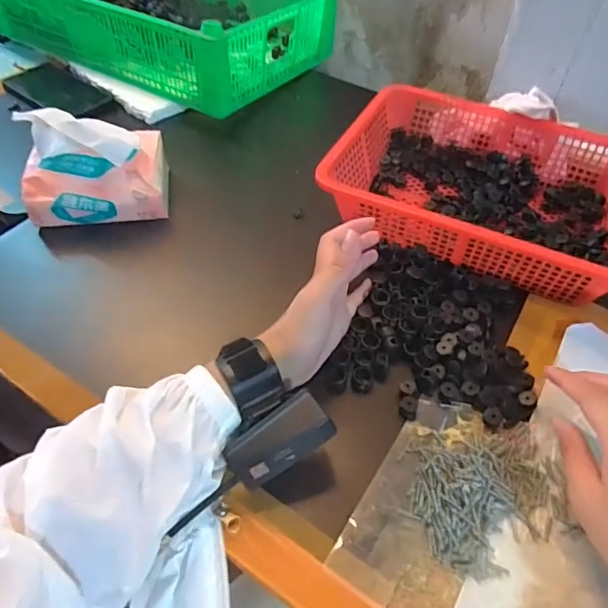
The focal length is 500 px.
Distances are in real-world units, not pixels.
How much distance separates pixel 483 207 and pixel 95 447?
43.4 cm

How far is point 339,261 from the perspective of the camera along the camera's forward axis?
0.35 m

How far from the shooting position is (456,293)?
1.490 ft

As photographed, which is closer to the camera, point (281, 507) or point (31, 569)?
point (31, 569)

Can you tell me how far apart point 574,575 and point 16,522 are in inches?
13.15

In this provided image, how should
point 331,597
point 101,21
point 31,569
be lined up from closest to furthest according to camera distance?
1. point 31,569
2. point 331,597
3. point 101,21

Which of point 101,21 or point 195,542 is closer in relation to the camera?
point 195,542

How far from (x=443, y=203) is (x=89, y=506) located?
432 mm

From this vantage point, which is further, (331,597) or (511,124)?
(511,124)

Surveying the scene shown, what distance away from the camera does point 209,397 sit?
1.106ft

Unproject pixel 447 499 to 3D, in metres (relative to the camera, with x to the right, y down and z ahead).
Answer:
(0.098, 0.132, 0.345)

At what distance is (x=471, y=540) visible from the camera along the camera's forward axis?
33.0 cm

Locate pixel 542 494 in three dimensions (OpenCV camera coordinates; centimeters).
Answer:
(16.6, 13.2, 35.3)

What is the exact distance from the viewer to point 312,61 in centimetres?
76.0

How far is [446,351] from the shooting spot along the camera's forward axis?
0.41 meters

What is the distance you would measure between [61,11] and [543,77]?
662mm

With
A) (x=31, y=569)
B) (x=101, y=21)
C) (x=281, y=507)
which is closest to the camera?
(x=31, y=569)

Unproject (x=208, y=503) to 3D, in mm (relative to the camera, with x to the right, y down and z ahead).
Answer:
(-62, 128, 329)

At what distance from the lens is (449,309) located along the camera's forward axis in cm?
43.8

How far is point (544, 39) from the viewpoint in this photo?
569 millimetres

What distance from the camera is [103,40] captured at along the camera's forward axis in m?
0.67

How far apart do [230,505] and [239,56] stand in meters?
0.53

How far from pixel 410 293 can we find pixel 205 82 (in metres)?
0.37
